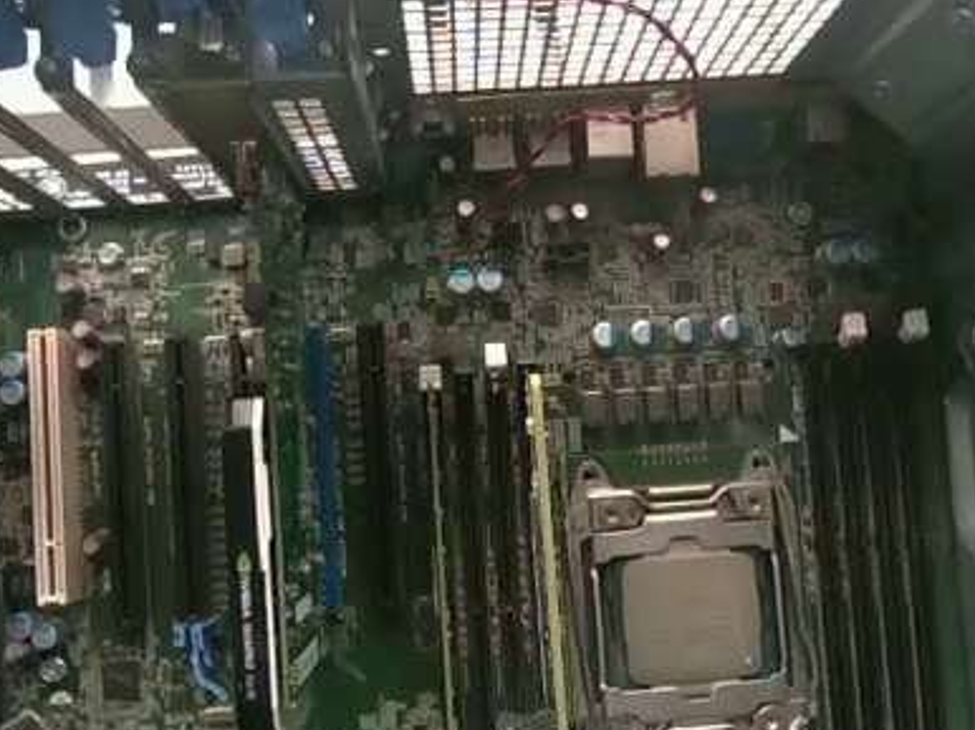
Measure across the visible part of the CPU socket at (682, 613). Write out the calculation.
Real span ≈ 7.0 cm
Edge pixels: (586, 625), (799, 600)
Span in the image = sqrt((799 - 586)^2 + (625 - 600)^2) = 214 px
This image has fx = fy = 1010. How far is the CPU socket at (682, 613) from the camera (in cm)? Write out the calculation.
Distance from the camera = focal length * real span / span in the image = 1010 * 7.0 / 214 = 33.0 cm
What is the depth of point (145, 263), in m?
0.328
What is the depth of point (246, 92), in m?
0.230
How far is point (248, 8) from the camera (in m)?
0.214
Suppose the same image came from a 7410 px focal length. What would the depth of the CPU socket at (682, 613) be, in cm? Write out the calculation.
Distance from the camera = focal length * real span / span in the image = 7410 * 7.0 / 214 = 242.4 cm
